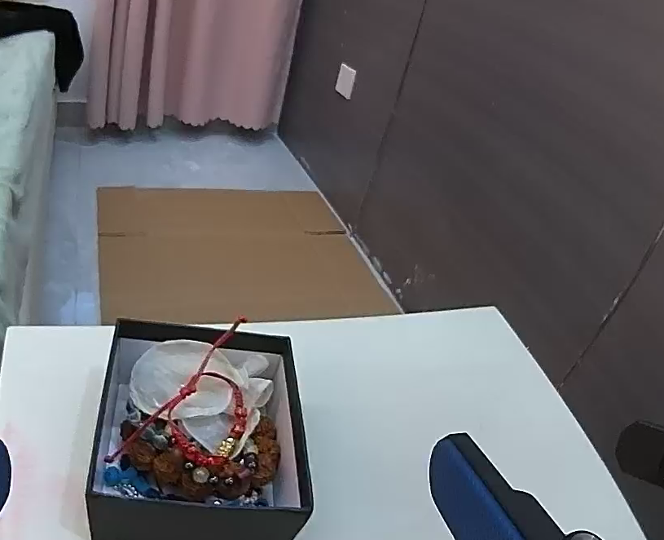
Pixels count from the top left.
From where the picture was taken, pixel <375, 56> is about 126.4 centimetres away.
Pixel <38, 356> has a depth from the camera of 28.8 centimetres.
Comparing pixel <543, 96> with pixel <352, 486>, the object at greater depth is pixel <543, 96>.
